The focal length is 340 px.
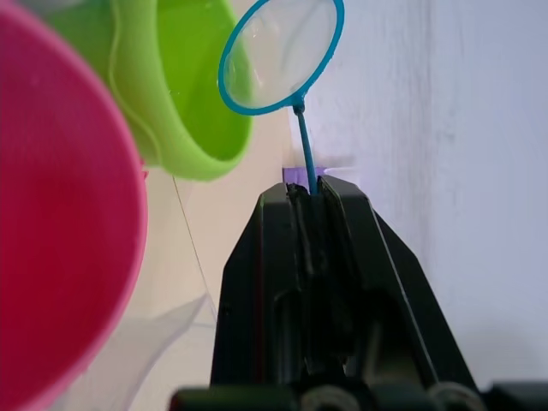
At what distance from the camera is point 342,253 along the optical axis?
63 millimetres

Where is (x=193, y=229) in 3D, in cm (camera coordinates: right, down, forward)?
(-7.8, 2.6, 32.6)

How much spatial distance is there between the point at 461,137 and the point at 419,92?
0.376 ft

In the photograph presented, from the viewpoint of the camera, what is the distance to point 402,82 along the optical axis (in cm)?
63.4

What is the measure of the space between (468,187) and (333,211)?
67.9cm

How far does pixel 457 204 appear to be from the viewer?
2.171 ft

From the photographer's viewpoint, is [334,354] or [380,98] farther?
[380,98]

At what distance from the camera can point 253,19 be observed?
0.162 m

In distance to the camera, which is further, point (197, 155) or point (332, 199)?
point (197, 155)

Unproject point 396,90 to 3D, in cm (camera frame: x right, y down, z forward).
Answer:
(23.3, -21.6, 64.2)

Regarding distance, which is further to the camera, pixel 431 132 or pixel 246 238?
pixel 431 132

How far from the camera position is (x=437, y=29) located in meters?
0.573

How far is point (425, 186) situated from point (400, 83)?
0.209 m

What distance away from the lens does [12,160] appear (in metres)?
0.138

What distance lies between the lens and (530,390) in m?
0.050

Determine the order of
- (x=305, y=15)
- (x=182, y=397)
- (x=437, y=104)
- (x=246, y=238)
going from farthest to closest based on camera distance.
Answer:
(x=437, y=104)
(x=305, y=15)
(x=246, y=238)
(x=182, y=397)

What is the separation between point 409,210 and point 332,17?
614 mm

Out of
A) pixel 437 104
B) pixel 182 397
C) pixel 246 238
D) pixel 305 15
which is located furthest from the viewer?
pixel 437 104

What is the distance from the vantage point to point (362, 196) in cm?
7.4

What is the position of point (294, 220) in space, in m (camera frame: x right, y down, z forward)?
(0.004, 0.004, 0.072)

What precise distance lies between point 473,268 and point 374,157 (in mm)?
312

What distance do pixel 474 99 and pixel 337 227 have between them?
2.147ft

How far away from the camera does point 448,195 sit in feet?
2.188
